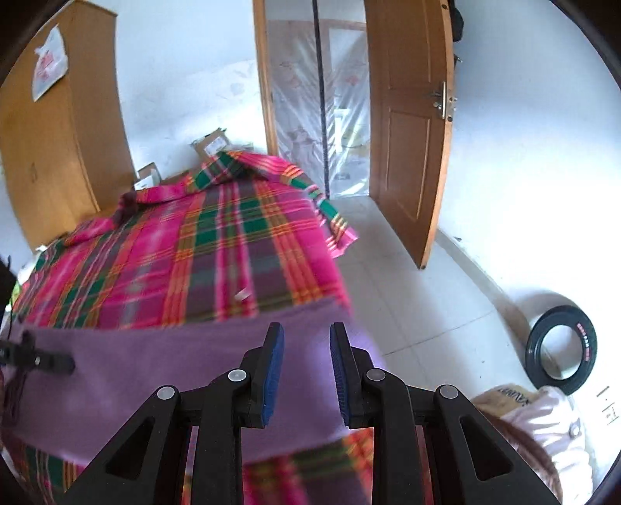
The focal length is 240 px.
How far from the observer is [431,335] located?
949 mm

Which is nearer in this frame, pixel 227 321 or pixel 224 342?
pixel 224 342

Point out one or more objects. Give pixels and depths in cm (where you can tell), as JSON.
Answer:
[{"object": "black ring", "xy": [561, 352]}, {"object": "open wooden door", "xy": [411, 128], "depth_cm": 105.2}, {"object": "wardrobe", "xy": [58, 128]}]

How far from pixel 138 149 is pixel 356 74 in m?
1.686

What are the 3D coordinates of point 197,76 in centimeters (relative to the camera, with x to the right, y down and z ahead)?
(-68.4, -116.5, 99.4)

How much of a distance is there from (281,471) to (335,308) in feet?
0.464

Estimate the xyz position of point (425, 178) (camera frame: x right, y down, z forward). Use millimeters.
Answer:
(585, -450, 1054)

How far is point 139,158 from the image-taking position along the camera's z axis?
121.1cm

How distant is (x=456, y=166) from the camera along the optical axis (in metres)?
1.104

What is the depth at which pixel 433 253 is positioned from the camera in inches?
54.37

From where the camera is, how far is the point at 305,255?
27.8cm

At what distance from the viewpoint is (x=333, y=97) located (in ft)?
4.894

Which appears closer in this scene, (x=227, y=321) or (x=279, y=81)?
(x=227, y=321)

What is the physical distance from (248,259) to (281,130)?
1654mm

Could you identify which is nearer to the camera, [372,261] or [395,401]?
[395,401]

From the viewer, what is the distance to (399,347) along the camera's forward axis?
0.931 meters

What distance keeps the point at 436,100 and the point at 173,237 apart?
44.00 inches

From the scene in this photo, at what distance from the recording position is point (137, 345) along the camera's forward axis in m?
0.168
